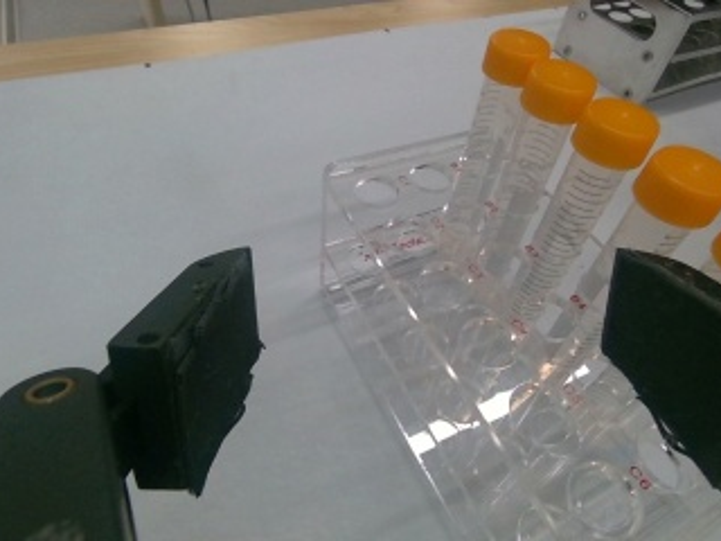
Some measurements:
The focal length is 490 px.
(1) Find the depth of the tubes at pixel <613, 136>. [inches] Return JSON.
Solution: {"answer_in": 5.0}
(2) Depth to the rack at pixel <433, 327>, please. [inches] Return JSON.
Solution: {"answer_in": 5.7}
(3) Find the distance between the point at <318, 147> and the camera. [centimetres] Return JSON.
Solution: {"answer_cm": 30.9}
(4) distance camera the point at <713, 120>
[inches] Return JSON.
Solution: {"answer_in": 14.6}
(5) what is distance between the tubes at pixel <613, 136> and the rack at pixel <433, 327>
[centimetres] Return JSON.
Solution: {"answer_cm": 7.2}
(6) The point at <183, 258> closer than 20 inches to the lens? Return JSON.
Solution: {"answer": true}
